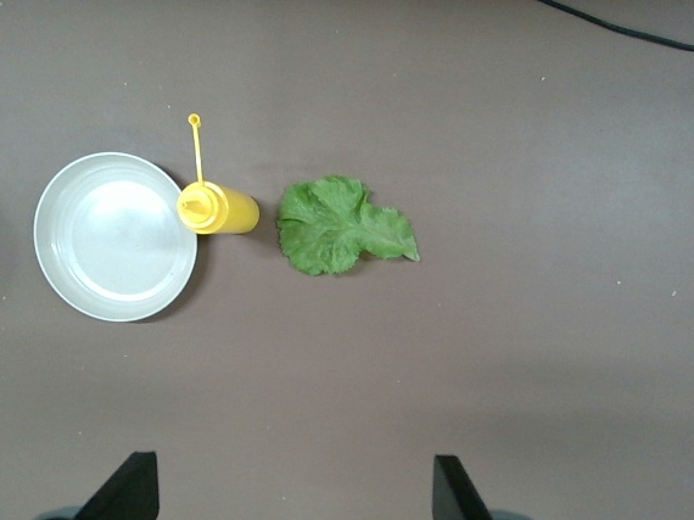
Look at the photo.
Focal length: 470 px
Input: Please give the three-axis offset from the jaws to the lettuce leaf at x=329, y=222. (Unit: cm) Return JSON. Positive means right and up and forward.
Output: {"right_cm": 1.3, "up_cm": 9.8, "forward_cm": 40.0}
